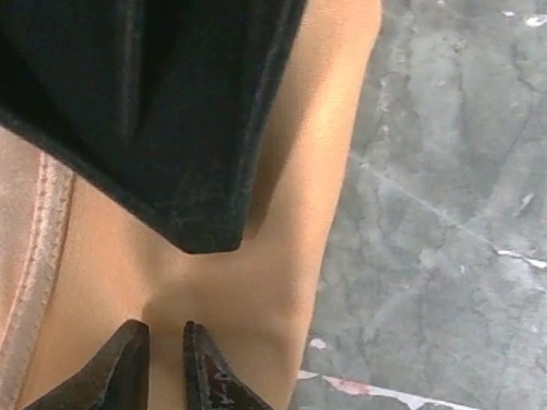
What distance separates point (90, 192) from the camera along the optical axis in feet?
0.481

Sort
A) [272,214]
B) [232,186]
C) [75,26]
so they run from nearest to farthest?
[75,26], [232,186], [272,214]

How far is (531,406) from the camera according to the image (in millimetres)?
147

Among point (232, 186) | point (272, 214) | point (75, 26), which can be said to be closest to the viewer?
point (75, 26)

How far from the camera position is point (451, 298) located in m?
0.148

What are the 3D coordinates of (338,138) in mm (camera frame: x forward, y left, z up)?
(144, -13, 14)

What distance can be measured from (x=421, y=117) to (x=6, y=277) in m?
0.102

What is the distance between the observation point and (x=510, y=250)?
0.475 feet

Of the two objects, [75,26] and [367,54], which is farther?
[367,54]

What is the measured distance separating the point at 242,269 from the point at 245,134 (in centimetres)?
4.0

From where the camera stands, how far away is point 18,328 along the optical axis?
149mm

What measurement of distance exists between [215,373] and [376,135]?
0.067m

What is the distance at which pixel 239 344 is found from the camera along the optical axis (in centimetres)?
14.7

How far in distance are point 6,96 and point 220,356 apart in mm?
57

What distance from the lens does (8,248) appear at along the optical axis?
0.489 feet

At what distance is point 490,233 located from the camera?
0.476 ft

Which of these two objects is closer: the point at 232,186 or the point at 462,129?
the point at 232,186

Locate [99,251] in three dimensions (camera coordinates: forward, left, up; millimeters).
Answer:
(147, 40, -11)

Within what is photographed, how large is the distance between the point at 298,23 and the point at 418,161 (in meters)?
0.059

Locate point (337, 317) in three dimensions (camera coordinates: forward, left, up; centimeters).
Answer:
(15.2, -1.4, -2.6)

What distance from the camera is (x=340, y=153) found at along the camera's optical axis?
0.145 metres

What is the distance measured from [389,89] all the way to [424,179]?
0.068ft

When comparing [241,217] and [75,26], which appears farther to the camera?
[241,217]
